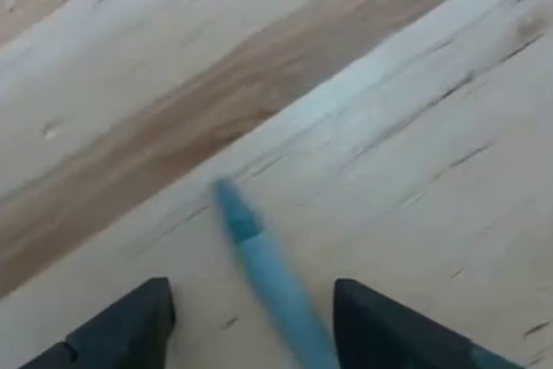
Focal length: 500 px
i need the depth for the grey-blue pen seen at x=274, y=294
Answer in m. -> 0.105 m
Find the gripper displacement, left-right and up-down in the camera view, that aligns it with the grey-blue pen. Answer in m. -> Right by 0.003 m / up by 0.004 m
